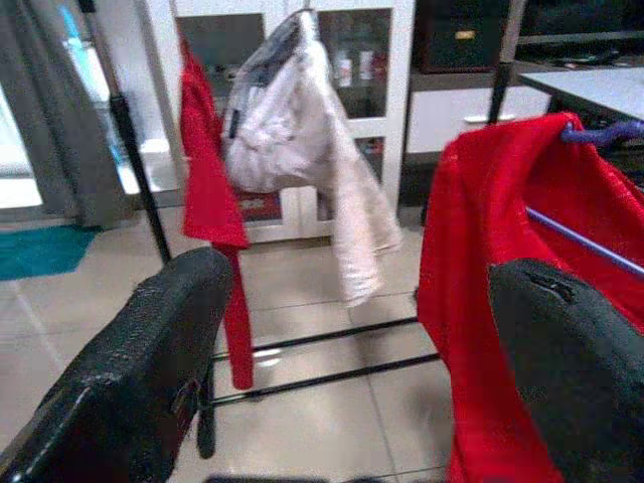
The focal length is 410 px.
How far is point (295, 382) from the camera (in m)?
1.003
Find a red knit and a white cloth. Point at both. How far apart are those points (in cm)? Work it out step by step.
Red knit: pixel (213, 218), depth ~ 59.5 cm
White cloth: pixel (292, 141), depth ~ 66.2 cm
Difference in the image plane ~ 16.8 cm
Depth difference = 66.2 - 59.5 = 6.7 cm
Total distance = sqrt(difference in the image plane**2 + depth difference**2) = sqrt(16.8**2 + 6.7**2) = 18.1 cm
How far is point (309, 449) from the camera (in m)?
0.881
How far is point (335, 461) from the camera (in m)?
0.861
